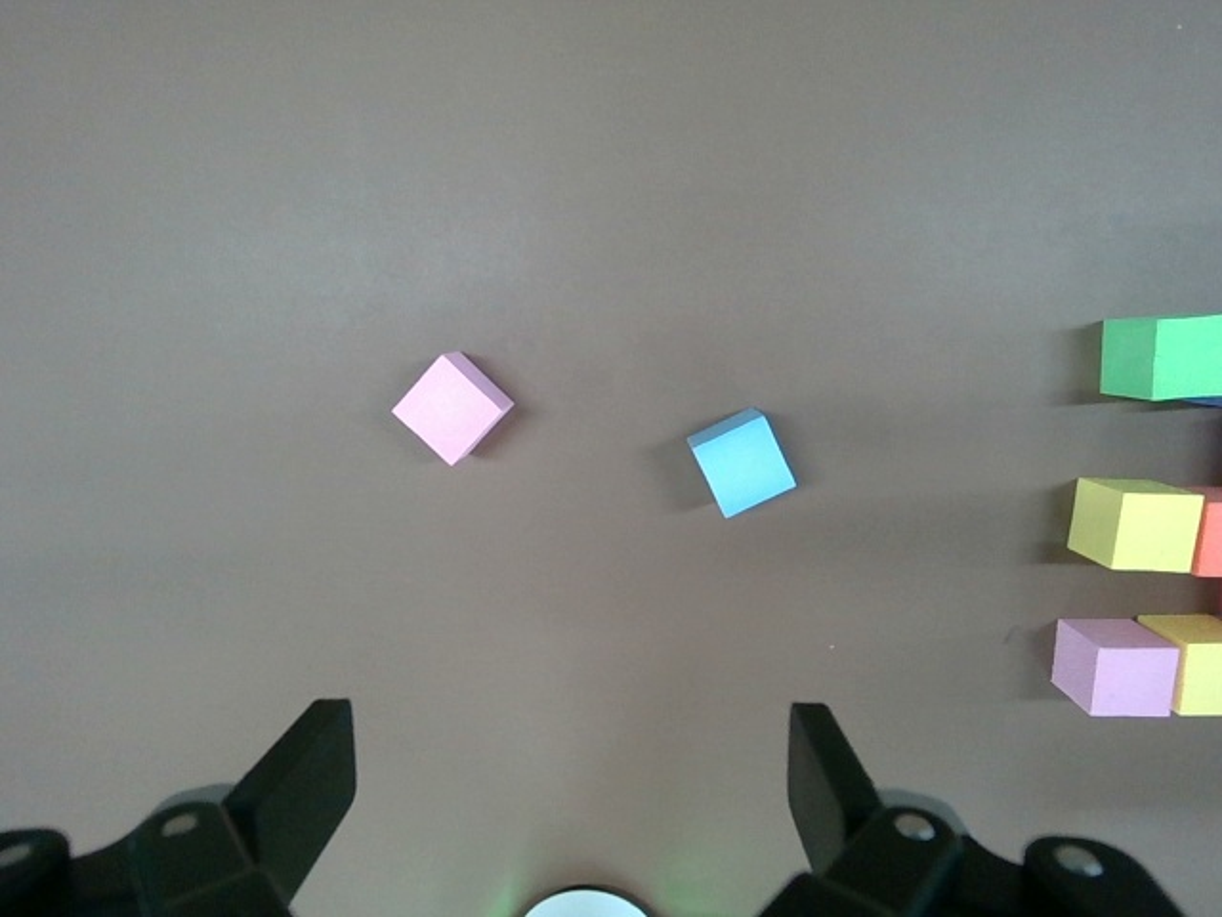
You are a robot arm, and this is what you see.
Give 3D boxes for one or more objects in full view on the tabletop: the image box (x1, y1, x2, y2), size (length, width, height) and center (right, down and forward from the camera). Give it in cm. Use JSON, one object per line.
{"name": "yellow cube", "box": [1067, 478, 1205, 573], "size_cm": [6.6, 6.4, 7.1], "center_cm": [41.3, 4.7, 58.6]}

